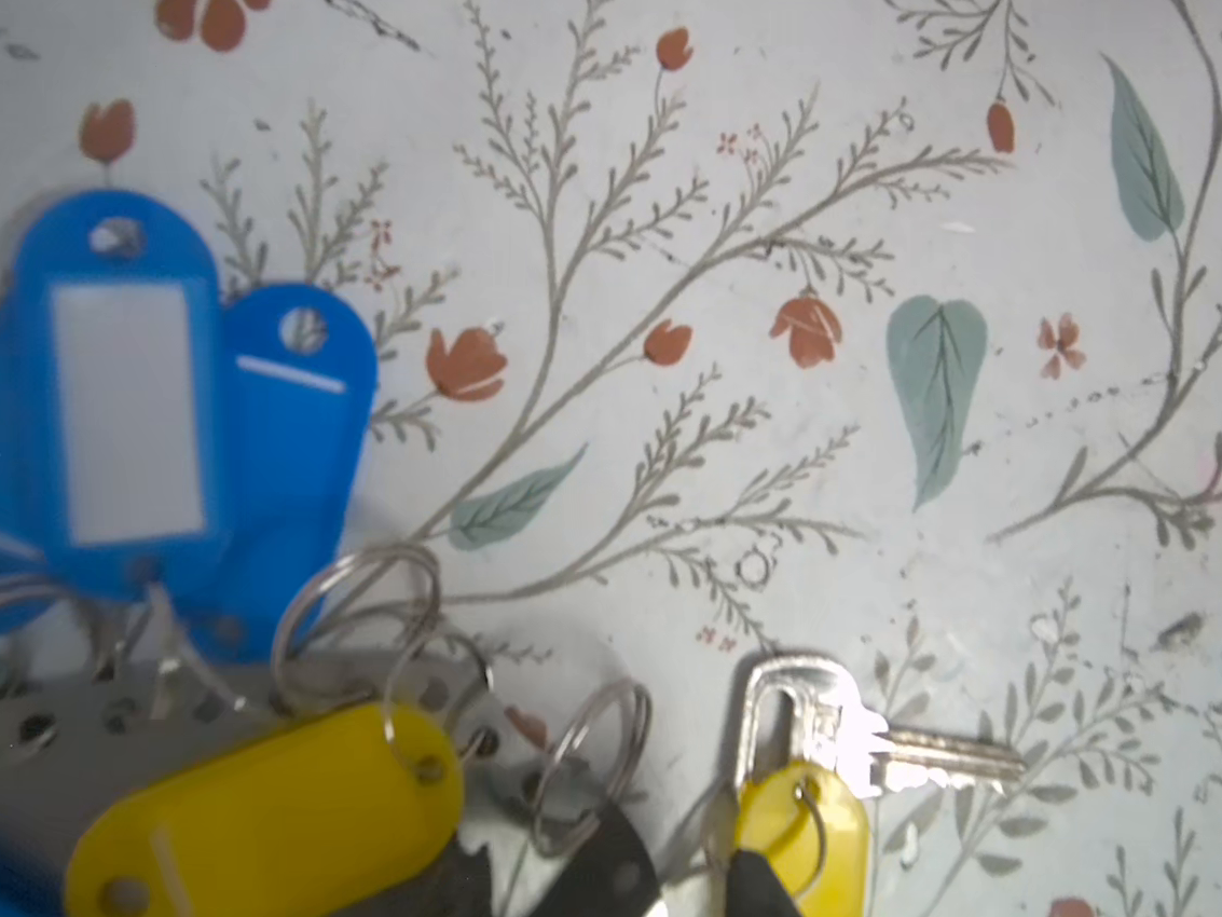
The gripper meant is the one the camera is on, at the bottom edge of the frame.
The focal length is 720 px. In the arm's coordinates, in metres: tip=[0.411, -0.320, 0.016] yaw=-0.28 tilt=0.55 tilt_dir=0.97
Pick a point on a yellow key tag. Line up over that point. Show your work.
Yellow key tag: pixel (302, 824)
Spot straight below the gripper: (579, 850)
Error right in the image ~ -0.038 m
Error up in the image ~ 0.009 m
Image right, in the arm's axes = (cos(yaw), sin(yaw)) = (cos(-0.28), sin(-0.28)) = (0.961, -0.276)
Image up, in the arm's axes = (-sin(yaw), cos(yaw)) = (0.276, 0.961)
Move = error right * image right + error up * image up = -0.038 * (0.961, -0.276) + 0.009 * (0.276, 0.961) = (-0.034, 0.019) m
Goal = tip + move = (0.411, -0.320) + (-0.034, 0.019) = (0.377, -0.301) m
Length of the move = sqrt((-0.034)**2 + 0.019**2) = 0.039 m
Lined up already (within 0.02 m)? 0.039 >= 0.02, so no
